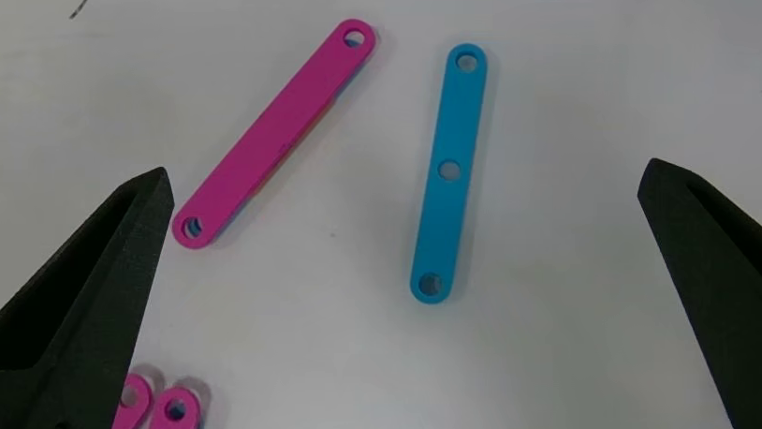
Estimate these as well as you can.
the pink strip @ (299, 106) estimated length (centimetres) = 13
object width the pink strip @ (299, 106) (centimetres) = 2
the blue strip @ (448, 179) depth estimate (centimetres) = 27
